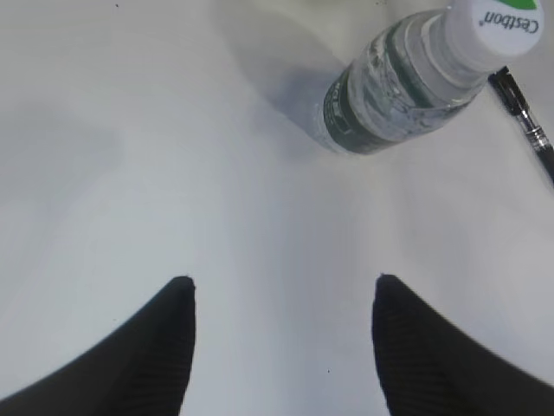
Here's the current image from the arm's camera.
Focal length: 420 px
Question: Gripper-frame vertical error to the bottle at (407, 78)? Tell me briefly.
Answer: 2.1 inches up in the tool frame.

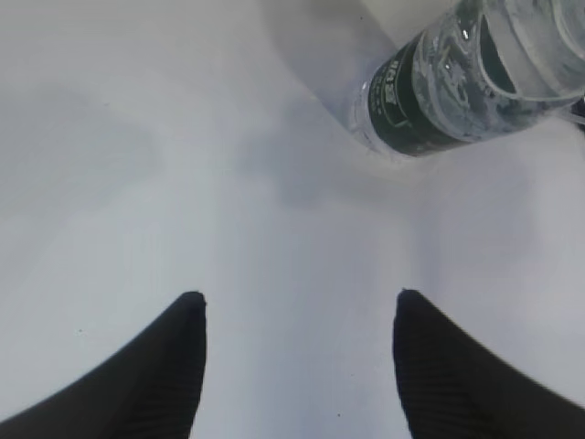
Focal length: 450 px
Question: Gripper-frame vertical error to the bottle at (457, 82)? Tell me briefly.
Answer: 2.1 inches up in the tool frame.

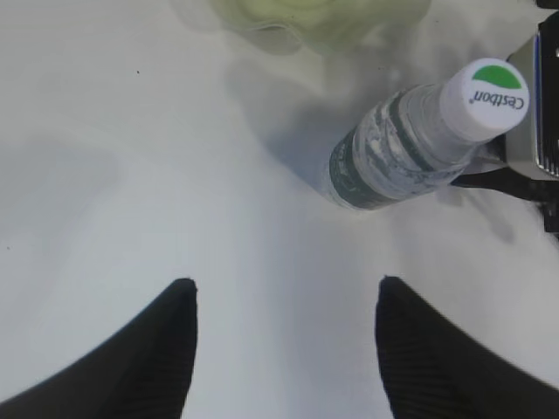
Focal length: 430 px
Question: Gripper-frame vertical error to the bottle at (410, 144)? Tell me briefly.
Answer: 0.8 inches up in the tool frame.

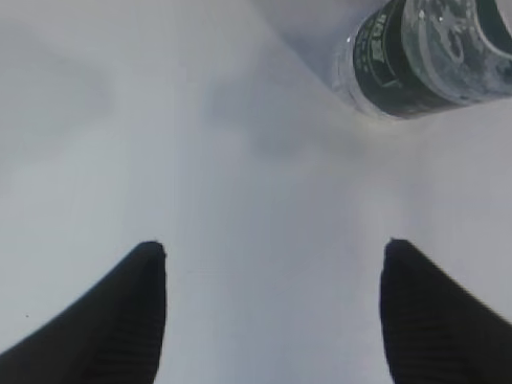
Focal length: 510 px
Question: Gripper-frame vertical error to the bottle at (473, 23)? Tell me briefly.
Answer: 1.9 inches up in the tool frame.

